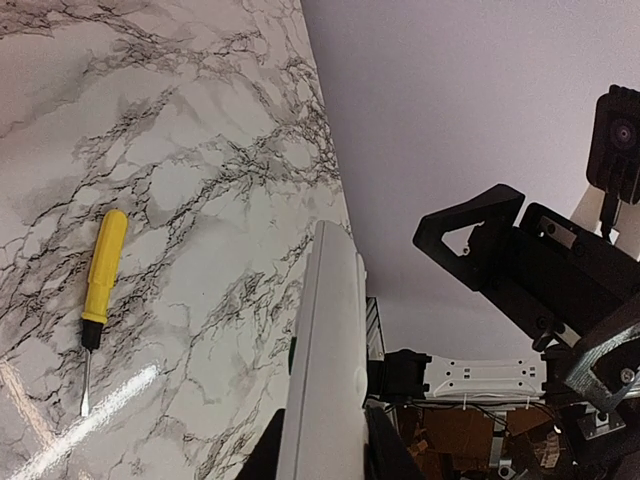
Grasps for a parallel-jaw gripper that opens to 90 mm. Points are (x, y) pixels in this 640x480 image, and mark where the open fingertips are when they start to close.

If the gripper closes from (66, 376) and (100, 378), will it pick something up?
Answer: Yes

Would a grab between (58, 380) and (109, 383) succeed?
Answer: Yes

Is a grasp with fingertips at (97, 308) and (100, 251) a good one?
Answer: No

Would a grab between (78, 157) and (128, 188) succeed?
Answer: No

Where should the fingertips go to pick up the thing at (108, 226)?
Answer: [[74, 272], [120, 286]]

